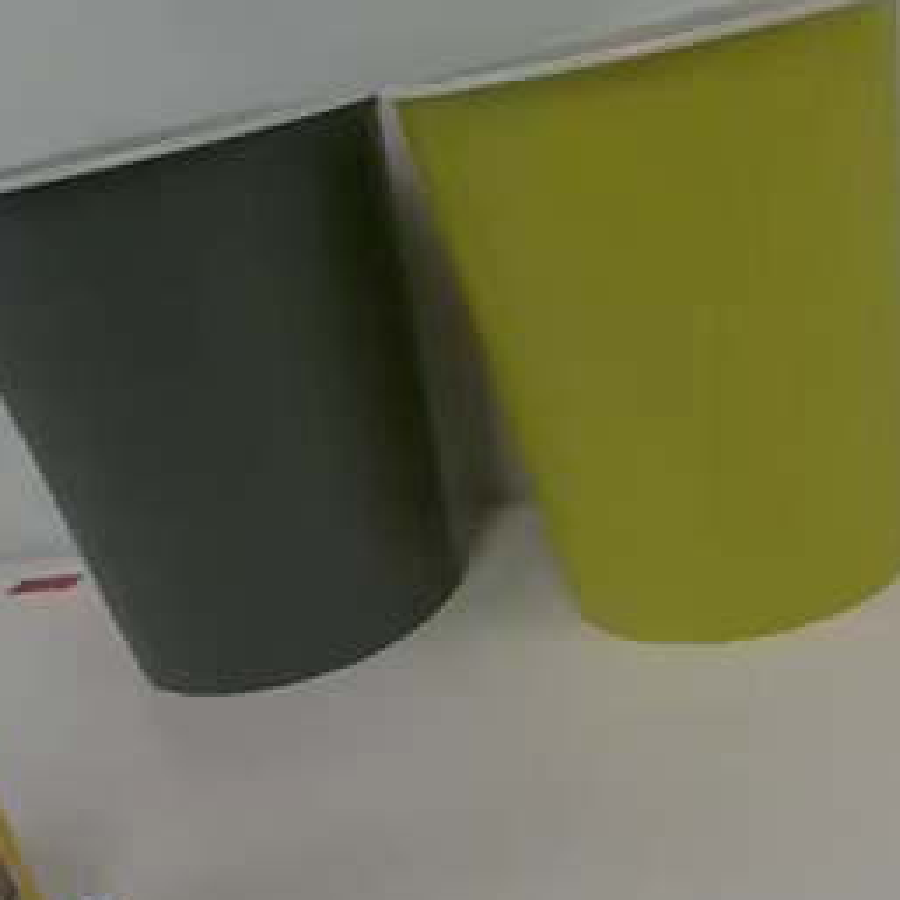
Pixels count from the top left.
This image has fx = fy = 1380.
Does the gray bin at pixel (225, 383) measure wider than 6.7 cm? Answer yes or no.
yes
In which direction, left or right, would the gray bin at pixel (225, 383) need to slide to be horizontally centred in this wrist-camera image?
right
